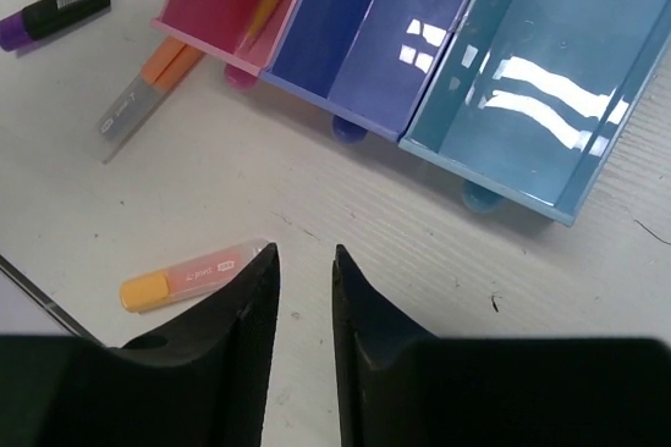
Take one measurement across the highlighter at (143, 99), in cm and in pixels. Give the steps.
Real span ≈ 2.4 cm
Edges: (128, 86), (154, 109)
Span in pixels = sqrt((154 - 128)^2 + (109 - 86)^2) = 35 px
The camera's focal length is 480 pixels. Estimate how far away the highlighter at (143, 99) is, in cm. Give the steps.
Distance from the camera = focal length * real span / span in pixels = 480 * 2.4 / 35 = 32.9 cm
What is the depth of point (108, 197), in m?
0.356
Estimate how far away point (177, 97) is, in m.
0.334
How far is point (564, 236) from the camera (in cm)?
24.5
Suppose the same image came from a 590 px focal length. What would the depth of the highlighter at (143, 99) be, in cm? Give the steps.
Distance from the camera = focal length * real span / span in pixels = 590 * 2.4 / 35 = 40.5 cm
